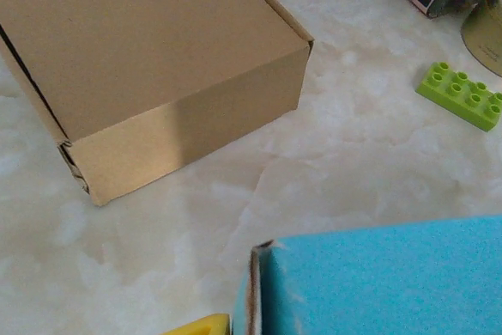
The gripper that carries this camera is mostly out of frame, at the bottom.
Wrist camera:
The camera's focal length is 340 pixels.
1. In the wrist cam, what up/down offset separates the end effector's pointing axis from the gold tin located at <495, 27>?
Up 8.5 cm
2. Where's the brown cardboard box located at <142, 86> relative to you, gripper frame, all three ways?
Left 5.3 cm, then up 5.3 cm, then forward 10.7 cm
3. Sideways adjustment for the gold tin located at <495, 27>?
Right 20.2 cm
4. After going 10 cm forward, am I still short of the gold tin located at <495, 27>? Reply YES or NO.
YES
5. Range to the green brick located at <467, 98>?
25.5 cm
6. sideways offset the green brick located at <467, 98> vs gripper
Right 16.6 cm
